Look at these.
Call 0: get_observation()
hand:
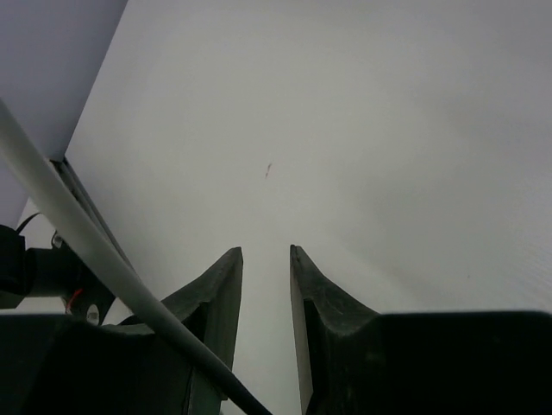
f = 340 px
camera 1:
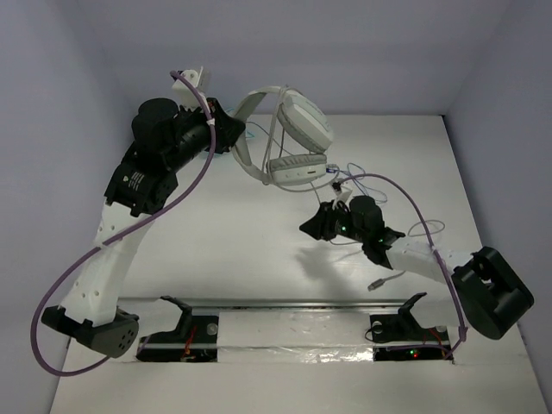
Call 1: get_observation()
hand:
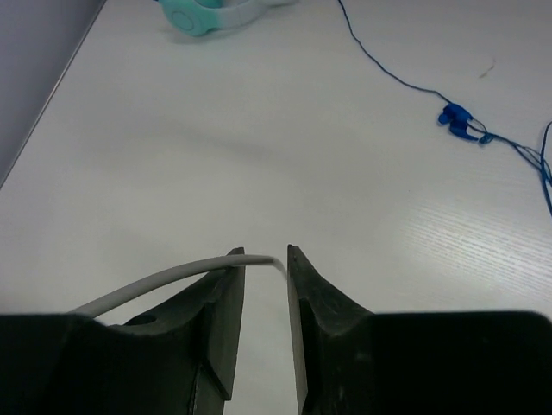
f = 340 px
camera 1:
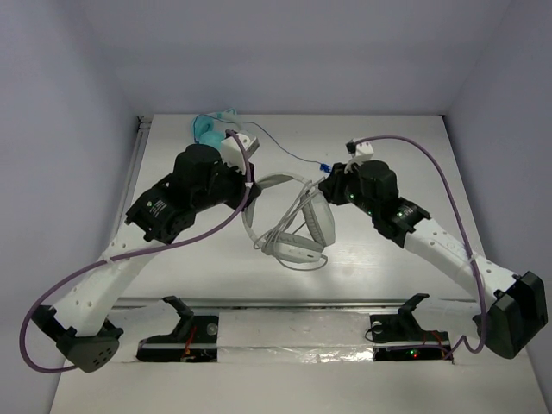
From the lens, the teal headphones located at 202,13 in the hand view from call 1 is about 46.2 cm away.
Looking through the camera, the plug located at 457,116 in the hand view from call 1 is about 34.9 cm away.
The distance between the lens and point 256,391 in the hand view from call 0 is 25.7 cm.
